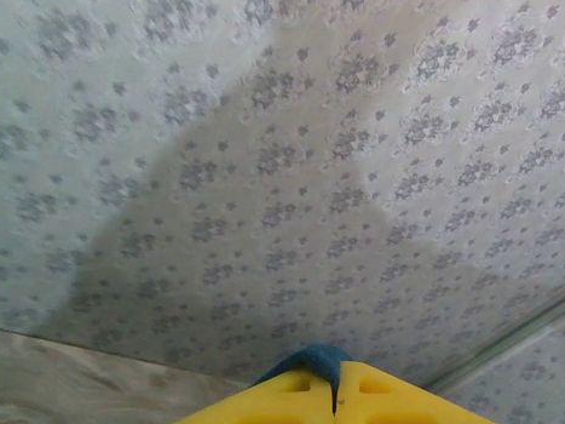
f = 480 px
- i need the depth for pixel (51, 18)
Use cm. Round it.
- 40 cm.
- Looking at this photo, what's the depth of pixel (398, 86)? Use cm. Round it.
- 49 cm.
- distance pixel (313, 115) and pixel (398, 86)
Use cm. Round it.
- 10 cm.
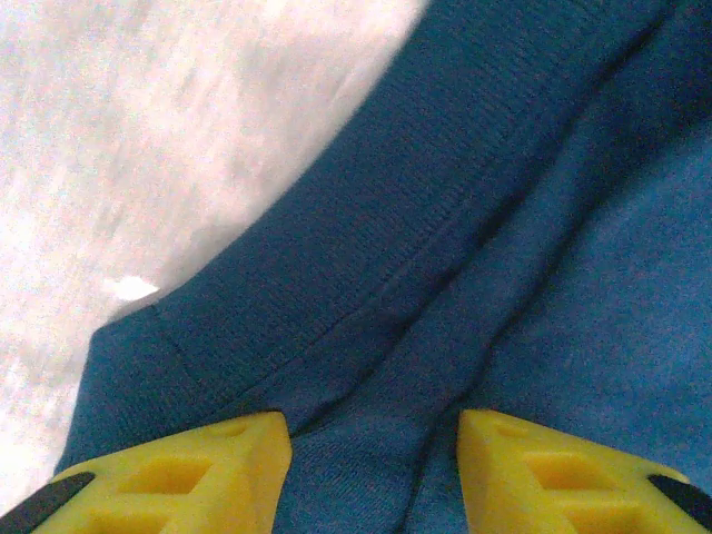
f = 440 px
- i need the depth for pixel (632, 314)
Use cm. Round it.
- 7 cm.
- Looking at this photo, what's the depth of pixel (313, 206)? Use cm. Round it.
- 7 cm.
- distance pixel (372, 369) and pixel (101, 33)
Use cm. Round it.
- 7 cm.
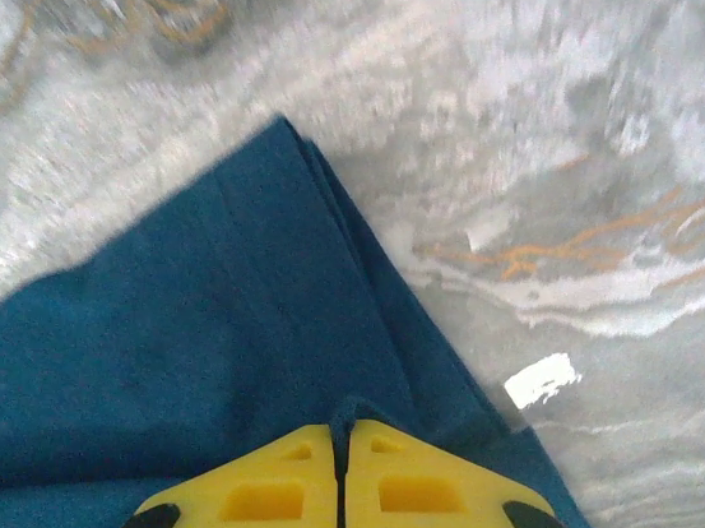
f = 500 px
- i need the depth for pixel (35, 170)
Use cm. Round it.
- 12 cm.
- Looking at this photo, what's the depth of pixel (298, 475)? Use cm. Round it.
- 7 cm.
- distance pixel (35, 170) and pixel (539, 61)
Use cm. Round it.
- 12 cm.
